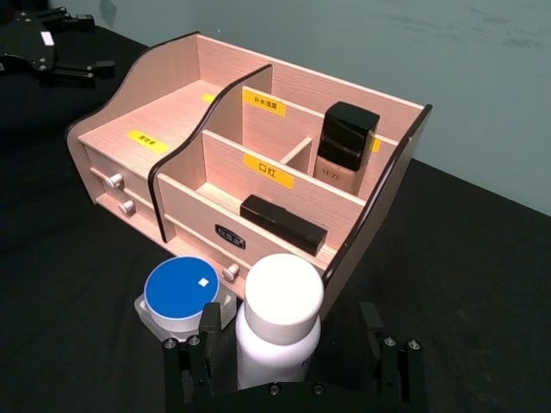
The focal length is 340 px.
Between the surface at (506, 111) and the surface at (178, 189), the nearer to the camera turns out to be the surface at (178, 189).
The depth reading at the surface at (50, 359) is 26 centimeters.
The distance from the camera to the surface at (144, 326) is 28 centimeters.
